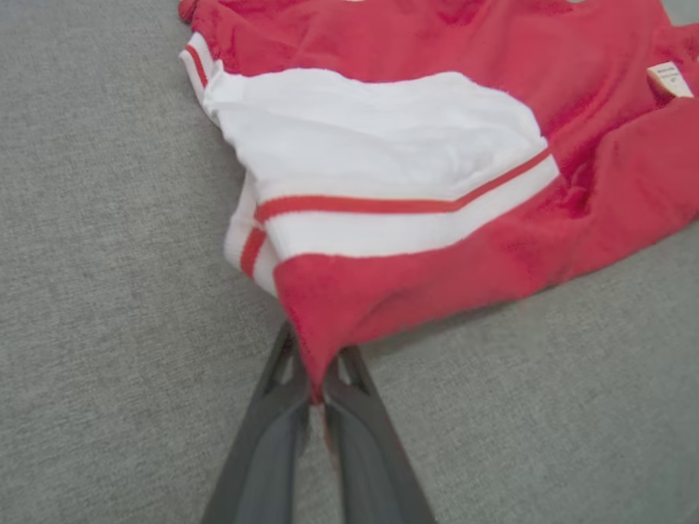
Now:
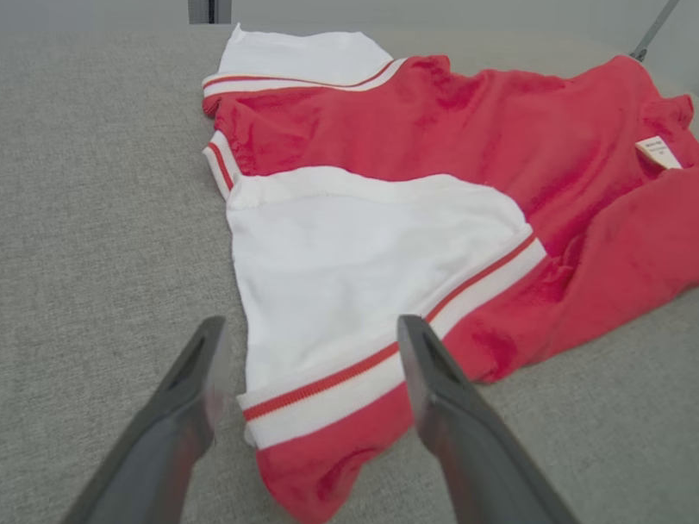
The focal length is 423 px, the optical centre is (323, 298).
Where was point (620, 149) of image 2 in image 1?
[631, 74]
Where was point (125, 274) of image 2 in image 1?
[94, 190]
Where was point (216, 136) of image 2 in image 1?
[194, 38]
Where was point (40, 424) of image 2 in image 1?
[2, 351]
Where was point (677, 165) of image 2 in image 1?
[688, 94]
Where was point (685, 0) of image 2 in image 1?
out of view
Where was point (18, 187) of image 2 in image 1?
out of view
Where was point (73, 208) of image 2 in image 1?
[33, 118]
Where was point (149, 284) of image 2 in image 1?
[122, 201]
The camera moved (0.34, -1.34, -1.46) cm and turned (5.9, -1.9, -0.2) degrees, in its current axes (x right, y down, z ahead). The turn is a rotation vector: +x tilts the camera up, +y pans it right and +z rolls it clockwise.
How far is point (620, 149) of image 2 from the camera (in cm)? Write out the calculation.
Same point in image 1: (631, 74)
Lens distortion: too large to triangulate
Depth ≈ 28.4 cm
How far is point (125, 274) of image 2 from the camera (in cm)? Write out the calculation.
Same point in image 1: (94, 190)
Lens distortion: small
Corrected for the turn = (94, 190) rotated by (-5.9, 1.9, 0.2) degrees = (117, 236)
Disparity in y = 236 − 274 = -38 px
Pixels from centre = 236 − 298 = -62 px
Depth = (focal length × move down − pixels from centre × move ahead) ÷ disparity = (423 × (-1.34) − (-62) × (-1.46)) ÷ (-38) = (-566.82 − 90.52) ÷ (-38) = -657.34 ÷ (-38) = 17.3 cm
